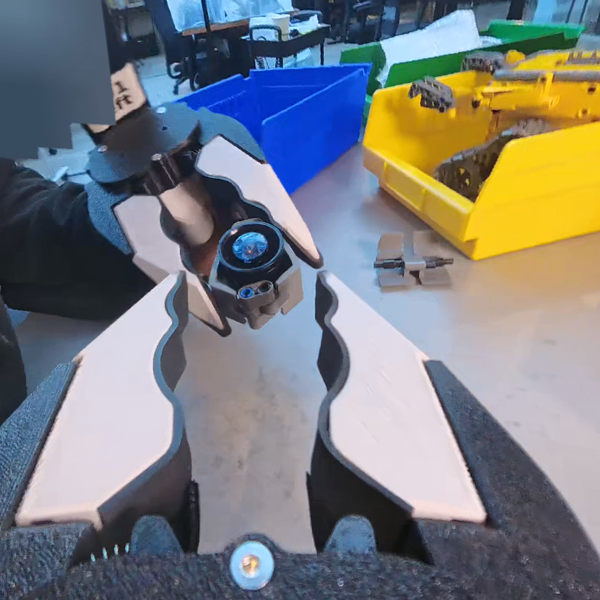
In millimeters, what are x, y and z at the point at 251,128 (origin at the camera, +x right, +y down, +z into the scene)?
(-89, -294, 680)

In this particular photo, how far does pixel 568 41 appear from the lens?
0.612 m

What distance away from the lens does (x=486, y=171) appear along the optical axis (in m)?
0.412

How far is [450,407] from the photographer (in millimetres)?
83

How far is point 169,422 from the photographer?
0.073m

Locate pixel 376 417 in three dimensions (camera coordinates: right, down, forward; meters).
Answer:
(0.015, 0.024, 0.080)

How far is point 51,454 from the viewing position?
0.064 m

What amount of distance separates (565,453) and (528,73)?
307 mm

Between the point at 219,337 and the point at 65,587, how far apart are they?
26.1 centimetres

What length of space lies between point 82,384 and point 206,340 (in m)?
0.224

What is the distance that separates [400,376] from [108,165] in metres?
0.211

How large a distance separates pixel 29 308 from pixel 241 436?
0.252m

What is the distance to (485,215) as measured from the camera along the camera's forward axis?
317mm

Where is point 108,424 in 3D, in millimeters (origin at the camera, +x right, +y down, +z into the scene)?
(-38, 24, 71)

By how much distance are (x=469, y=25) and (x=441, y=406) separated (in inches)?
30.32

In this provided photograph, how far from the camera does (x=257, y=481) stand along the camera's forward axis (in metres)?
0.209

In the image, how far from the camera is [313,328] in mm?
306

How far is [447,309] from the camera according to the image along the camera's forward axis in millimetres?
312
